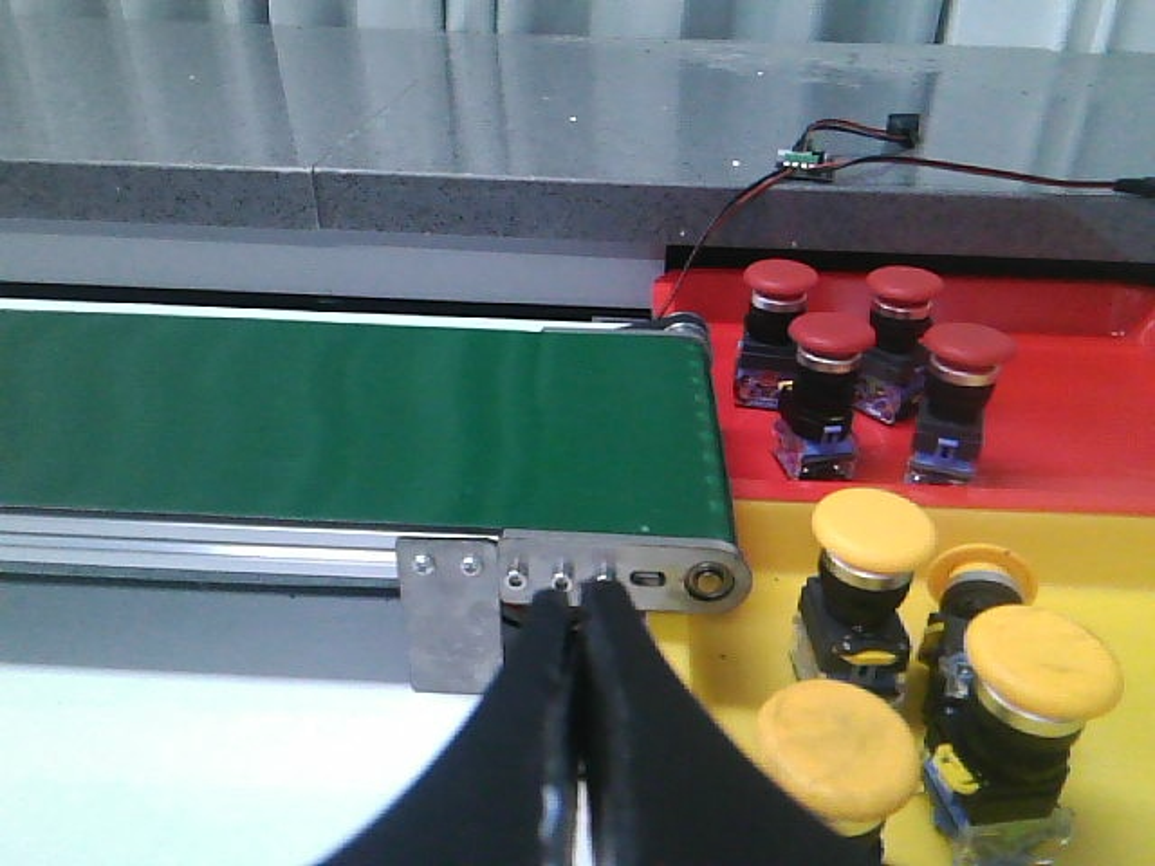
Suppose the image is a map with north at the top. Is the yellow button located at x=876, y=531 north of the red pushbutton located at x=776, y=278?
Answer: no
With only the camera's flash as light, would the red pushbutton receive less flash light than the yellow button located at x=876, y=531?
Answer: yes
Would the red pushbutton lead if the red pushbutton and the yellow button located at x=876, y=531 got reeled in toward the camera together?
Answer: no
Suppose the image is rotated 180 degrees. Which of the red pushbutton or the yellow button located at x=876, y=531 would end up nearer the bottom edge?
Answer: the red pushbutton
